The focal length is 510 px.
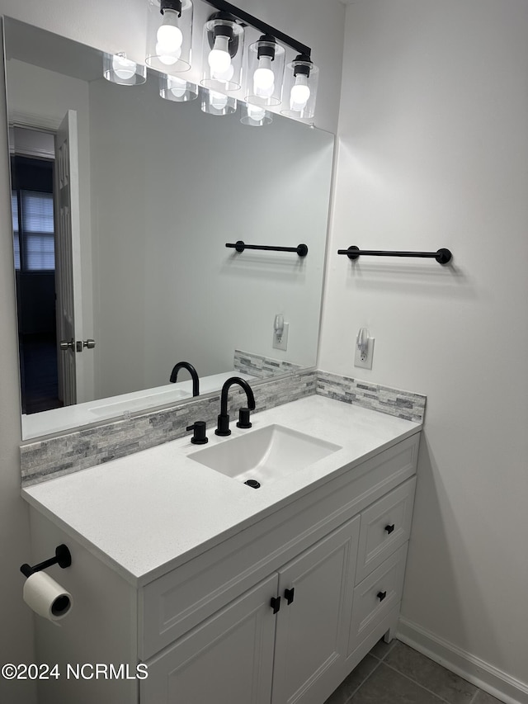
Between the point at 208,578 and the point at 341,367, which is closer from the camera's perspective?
the point at 208,578

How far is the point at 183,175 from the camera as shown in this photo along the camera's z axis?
65.0 inches

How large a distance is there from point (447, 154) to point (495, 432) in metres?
1.00

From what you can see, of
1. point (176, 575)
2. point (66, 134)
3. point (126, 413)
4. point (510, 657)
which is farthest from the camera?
point (510, 657)

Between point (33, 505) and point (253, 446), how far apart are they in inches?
29.7

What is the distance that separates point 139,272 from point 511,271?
4.00 ft

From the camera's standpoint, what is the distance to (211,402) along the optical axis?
1.78 m

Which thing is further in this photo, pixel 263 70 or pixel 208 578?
pixel 263 70

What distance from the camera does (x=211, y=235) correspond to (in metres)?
1.78

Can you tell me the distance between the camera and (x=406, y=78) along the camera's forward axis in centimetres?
186

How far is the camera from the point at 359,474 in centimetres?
163

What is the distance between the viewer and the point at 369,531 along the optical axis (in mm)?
1747

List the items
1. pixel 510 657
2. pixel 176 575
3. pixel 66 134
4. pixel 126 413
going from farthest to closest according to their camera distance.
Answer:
pixel 510 657 → pixel 126 413 → pixel 66 134 → pixel 176 575

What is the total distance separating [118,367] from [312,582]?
2.80ft

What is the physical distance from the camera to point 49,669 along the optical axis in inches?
54.9

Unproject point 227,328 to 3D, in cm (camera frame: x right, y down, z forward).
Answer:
(-14, -9, 189)

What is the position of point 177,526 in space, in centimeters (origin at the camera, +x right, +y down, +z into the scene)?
(-20, 40, 116)

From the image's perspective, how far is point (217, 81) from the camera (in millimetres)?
1555

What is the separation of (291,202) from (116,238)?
2.73 feet

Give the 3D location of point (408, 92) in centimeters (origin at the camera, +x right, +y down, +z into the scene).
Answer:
(53, -95, 186)

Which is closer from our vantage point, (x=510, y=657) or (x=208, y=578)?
(x=208, y=578)

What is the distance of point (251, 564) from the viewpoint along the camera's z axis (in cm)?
126

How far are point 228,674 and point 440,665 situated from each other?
115cm
